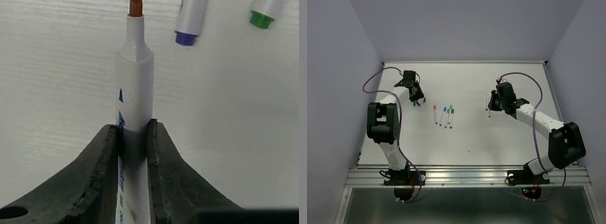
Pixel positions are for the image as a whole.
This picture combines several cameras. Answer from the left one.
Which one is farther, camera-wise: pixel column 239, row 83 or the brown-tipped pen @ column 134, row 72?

pixel column 239, row 83

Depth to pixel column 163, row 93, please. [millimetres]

241

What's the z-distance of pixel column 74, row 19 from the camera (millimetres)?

246

